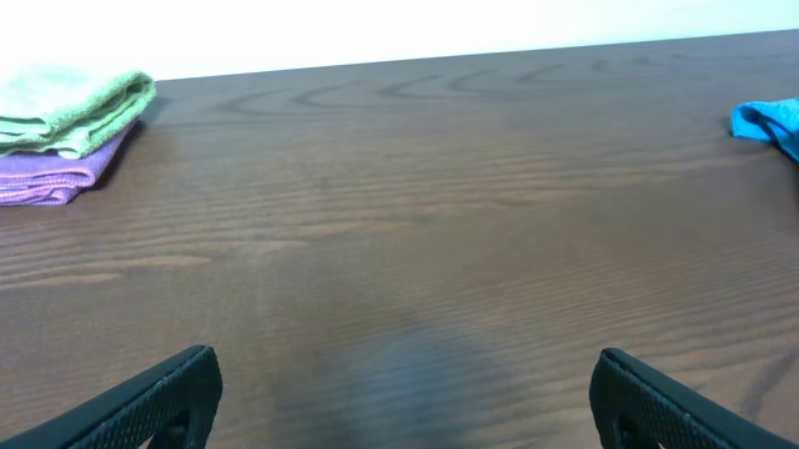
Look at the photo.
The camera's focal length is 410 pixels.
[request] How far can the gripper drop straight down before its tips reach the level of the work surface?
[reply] 0.144 metres.
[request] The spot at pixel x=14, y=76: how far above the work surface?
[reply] 0.071 metres.
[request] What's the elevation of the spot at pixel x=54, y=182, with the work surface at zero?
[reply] 0.019 metres.
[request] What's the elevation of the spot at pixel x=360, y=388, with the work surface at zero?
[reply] 0.000 metres.
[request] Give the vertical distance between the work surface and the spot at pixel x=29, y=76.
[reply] 0.070 metres.
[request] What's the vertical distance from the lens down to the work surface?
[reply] 0.234 metres.
